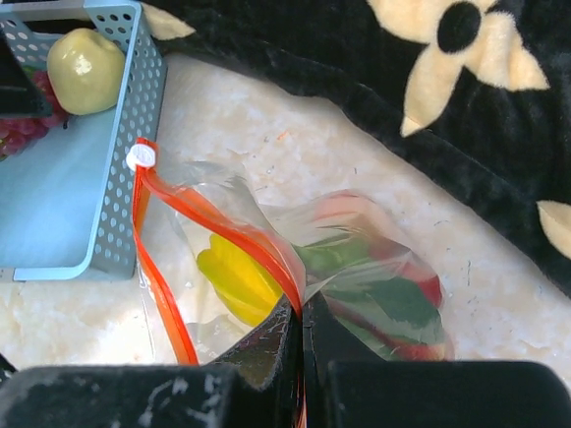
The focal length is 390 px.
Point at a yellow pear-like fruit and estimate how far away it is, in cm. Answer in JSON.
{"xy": [85, 63], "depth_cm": 39.3}
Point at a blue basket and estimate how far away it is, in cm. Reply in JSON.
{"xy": [65, 189], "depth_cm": 42.4}
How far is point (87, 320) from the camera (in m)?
0.381
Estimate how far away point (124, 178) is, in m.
0.360
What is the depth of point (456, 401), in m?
0.032
